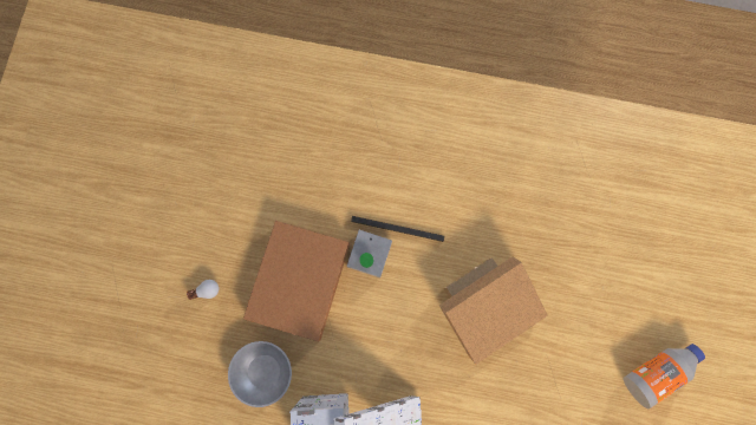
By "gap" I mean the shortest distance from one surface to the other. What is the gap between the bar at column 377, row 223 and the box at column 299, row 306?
4 centimeters
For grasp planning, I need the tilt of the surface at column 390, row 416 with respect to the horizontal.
53°
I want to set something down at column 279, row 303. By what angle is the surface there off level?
0°
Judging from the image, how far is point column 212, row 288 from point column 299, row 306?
16 centimeters
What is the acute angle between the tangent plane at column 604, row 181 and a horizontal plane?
0°
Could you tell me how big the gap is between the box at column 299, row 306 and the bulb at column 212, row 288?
6 centimeters
